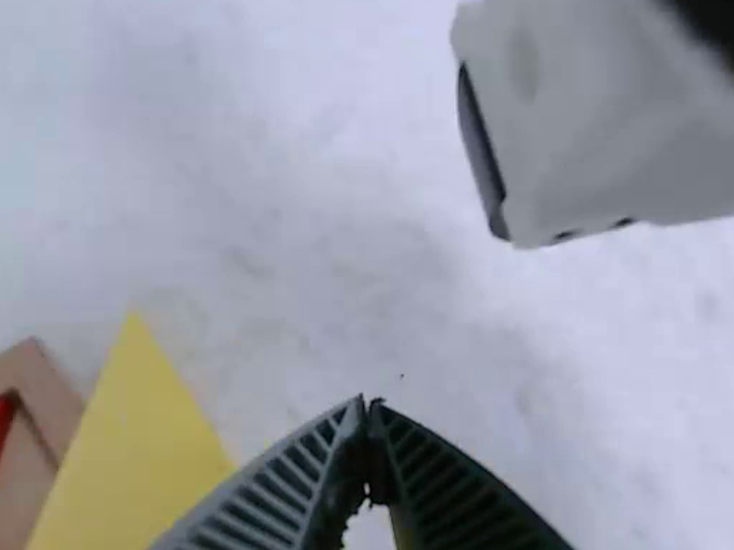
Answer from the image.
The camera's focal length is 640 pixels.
deeper object, the point at x=569, y=159 vs the point at x=487, y=153:
point at x=487, y=153
deeper object, the point at x=476, y=430 vs the point at x=342, y=35:
point at x=342, y=35
distance from the point at x=39, y=240 to the point at x=569, y=159 (centimeters):
17.1
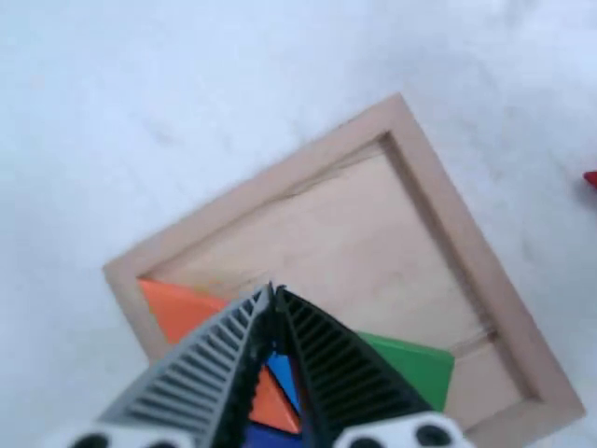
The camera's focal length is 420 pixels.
distance from the point at x=416, y=121 to the square wooden tray at pixel x=280, y=173 (centimeters):
5.0
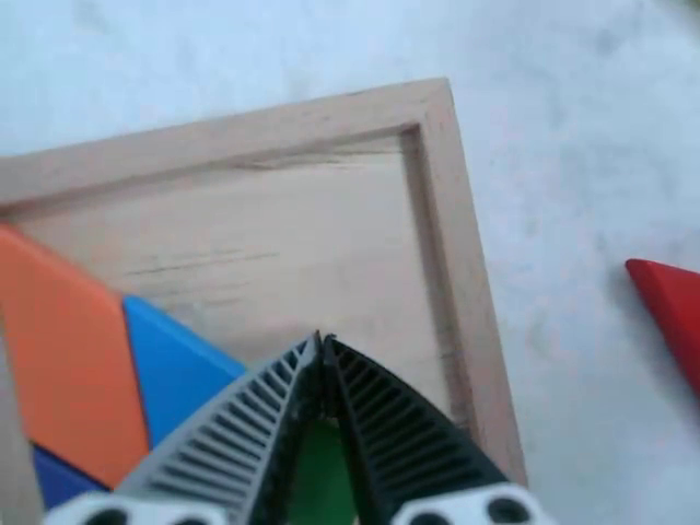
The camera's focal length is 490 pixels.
distance from the square wooden tray at pixel x=440, y=165 to the point at x=277, y=406 (centimeters):
7.0
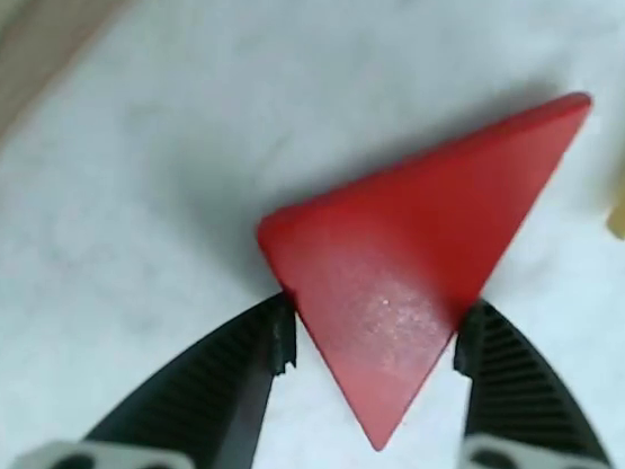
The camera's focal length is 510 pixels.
distance from the red triangle at pixel x=402, y=258 to the point at x=595, y=175 (centimeters):
4.2
